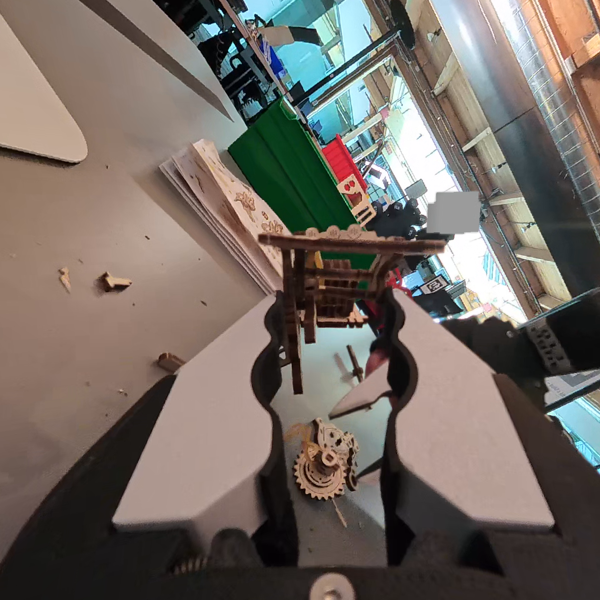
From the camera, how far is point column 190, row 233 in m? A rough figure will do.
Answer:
It's 0.3 m away.
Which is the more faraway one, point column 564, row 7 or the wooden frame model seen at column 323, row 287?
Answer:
Point column 564, row 7, by depth.
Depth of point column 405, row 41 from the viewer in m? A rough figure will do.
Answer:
Maybe 3.5 m.
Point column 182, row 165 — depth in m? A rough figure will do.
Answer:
It's roughly 0.3 m from the lens.
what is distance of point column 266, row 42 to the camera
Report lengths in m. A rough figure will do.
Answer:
It's 3.5 m away.
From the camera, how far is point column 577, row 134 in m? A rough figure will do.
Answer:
Roughly 3.3 m.
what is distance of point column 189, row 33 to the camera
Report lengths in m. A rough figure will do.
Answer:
Around 3.1 m.
